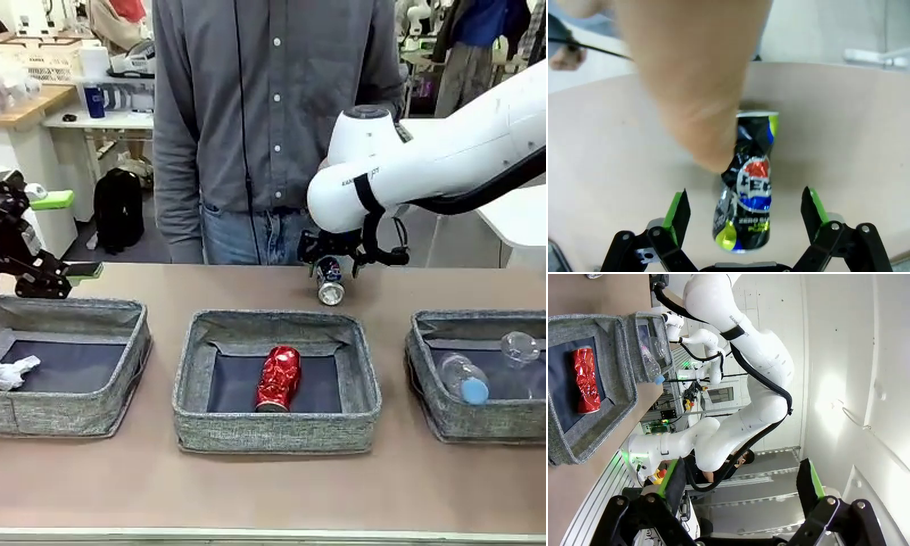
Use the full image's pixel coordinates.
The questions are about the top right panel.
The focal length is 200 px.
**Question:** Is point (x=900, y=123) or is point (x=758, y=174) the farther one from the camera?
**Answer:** point (x=900, y=123)

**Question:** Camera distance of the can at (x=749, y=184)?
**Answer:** 14.0 cm

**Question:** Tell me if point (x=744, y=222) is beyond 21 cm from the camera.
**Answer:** no

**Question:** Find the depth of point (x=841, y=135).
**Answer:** 16.9 cm

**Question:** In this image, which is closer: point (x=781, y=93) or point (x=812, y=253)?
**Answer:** point (x=812, y=253)

